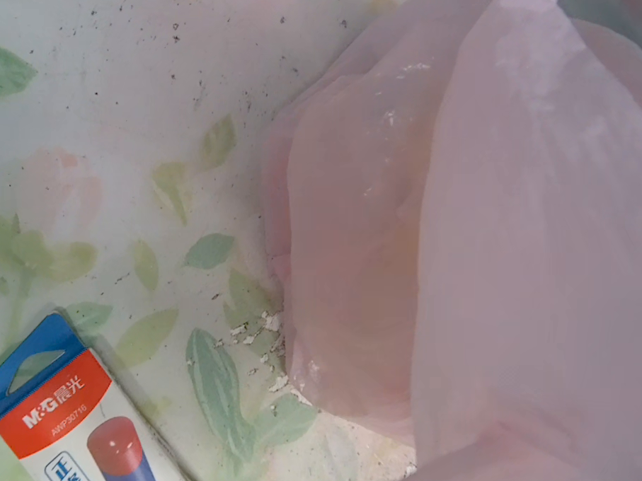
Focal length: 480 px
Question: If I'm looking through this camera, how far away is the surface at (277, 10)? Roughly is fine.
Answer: 280 mm.

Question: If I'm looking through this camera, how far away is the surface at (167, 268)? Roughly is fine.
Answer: 226 mm.

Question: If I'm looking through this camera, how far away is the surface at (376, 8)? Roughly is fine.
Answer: 308 mm.

